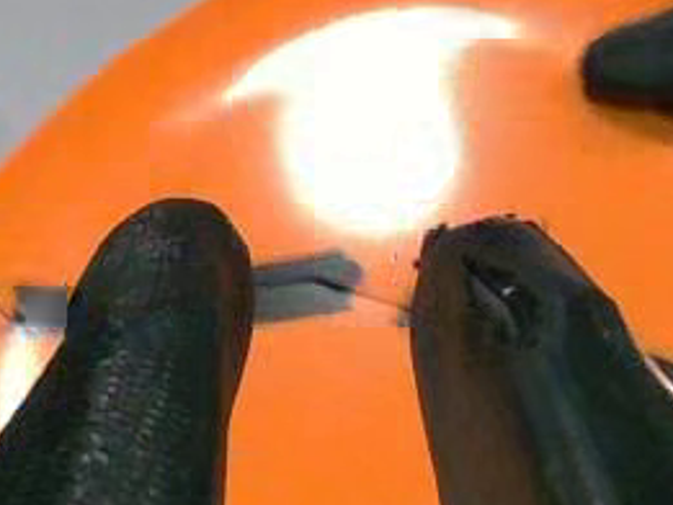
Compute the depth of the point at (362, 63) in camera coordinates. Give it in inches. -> 12.8
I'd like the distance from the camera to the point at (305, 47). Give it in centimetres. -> 33.2
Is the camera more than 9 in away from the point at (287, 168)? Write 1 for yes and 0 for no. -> 1
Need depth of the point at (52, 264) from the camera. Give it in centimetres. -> 29.3
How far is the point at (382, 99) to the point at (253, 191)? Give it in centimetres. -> 4.9
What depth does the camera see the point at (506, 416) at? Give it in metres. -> 0.074
